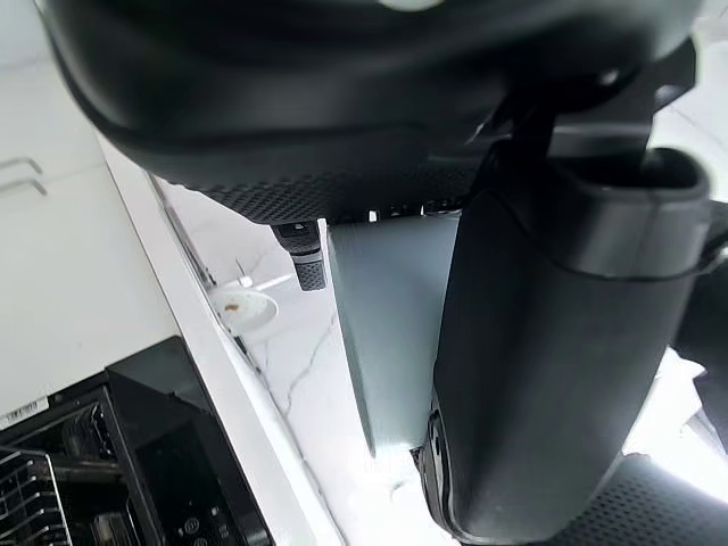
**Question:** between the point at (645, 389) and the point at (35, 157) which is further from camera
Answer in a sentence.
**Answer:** That's the point at (35, 157).

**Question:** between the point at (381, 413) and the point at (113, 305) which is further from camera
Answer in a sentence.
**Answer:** That's the point at (113, 305).

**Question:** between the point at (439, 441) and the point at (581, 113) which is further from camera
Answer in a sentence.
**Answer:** That's the point at (439, 441).

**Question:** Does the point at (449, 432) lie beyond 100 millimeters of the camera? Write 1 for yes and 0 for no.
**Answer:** 0

